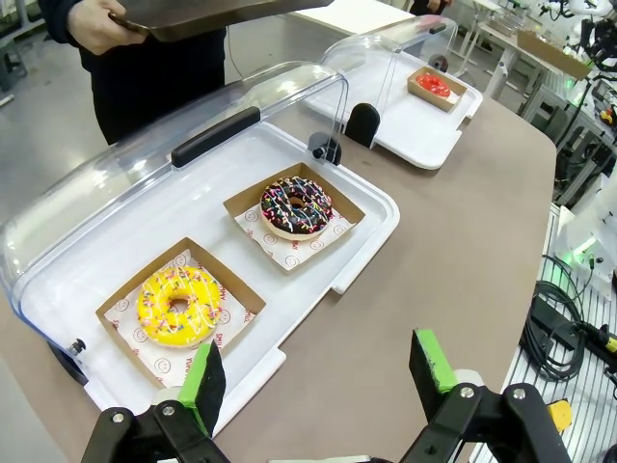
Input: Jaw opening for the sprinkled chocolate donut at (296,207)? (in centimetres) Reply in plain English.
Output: About 9.0cm.
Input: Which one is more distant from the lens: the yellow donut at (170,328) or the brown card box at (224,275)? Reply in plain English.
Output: The brown card box sits farther back.
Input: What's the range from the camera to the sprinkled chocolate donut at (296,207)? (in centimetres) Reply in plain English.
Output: I'd estimate 44.8cm.
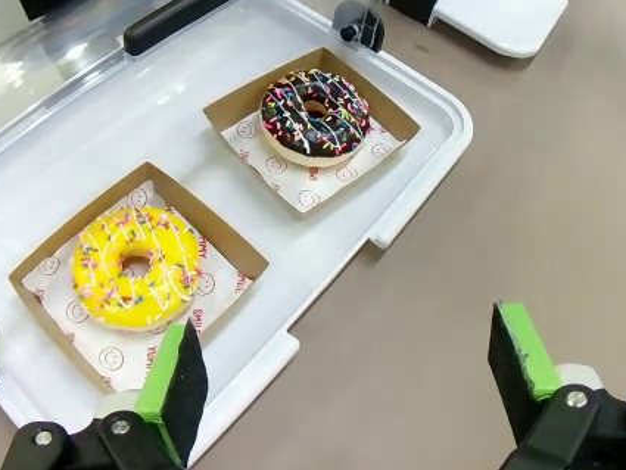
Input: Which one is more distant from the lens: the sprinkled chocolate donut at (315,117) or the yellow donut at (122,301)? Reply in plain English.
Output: The sprinkled chocolate donut sits farther back.
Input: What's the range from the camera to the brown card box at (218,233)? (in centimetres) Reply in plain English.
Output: I'd estimate 38.4cm.
